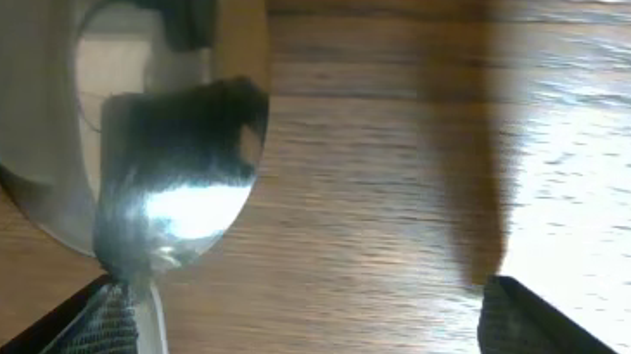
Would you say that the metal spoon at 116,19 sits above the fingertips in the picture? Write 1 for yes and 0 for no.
1
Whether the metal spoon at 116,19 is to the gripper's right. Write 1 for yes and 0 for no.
0
